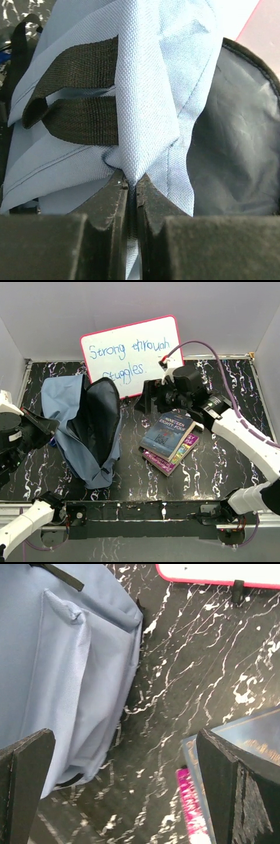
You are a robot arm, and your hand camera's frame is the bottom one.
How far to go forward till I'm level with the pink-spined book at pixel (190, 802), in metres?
It's 0.040 m.
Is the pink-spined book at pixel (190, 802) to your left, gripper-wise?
Nope
